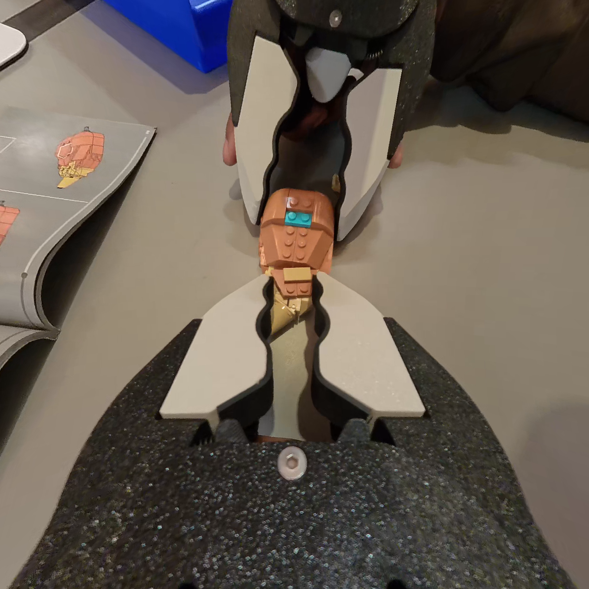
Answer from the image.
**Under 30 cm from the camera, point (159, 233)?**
Yes

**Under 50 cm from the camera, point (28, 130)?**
Yes

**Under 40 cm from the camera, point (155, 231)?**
Yes

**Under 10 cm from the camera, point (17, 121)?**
No

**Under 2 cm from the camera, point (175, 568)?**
No

